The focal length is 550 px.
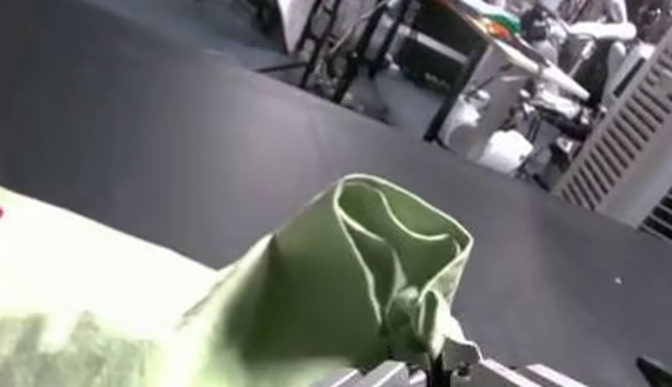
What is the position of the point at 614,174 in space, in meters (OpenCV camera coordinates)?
(0.728, -0.052, 1.351)

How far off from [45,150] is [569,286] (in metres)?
0.460

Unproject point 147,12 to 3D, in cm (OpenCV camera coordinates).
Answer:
(-90.0, -87.3, 285.1)

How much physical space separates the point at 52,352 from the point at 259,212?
191mm

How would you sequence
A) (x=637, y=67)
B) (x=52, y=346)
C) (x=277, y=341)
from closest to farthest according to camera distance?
(x=52, y=346), (x=277, y=341), (x=637, y=67)

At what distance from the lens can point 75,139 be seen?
0.388 m

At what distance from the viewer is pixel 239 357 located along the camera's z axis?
265 mm

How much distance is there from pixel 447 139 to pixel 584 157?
144.2 cm

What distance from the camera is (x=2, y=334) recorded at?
0.231 metres

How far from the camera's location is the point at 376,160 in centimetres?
56.1

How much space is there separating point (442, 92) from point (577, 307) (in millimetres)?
3690

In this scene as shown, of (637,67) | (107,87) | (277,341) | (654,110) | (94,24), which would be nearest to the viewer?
(277,341)

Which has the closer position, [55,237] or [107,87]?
[55,237]

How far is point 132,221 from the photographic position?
1.136ft

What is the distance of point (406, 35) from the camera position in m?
4.012

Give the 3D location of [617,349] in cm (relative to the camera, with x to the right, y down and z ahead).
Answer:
(25.9, 14.3, 46.7)

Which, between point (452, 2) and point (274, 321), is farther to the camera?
point (452, 2)

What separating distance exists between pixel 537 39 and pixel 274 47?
4.847 feet

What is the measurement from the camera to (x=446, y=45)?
157.14 inches

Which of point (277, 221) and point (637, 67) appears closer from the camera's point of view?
point (277, 221)

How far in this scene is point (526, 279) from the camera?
501 millimetres

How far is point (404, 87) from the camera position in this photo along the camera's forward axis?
12.203ft

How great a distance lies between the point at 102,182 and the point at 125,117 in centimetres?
8.5
